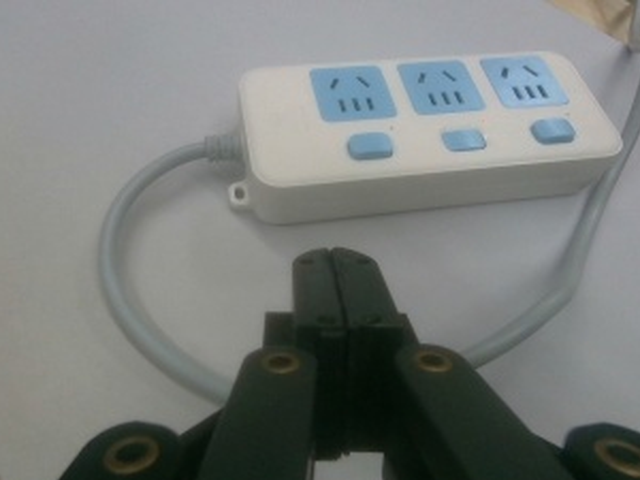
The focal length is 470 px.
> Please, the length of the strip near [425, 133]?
0.166 m
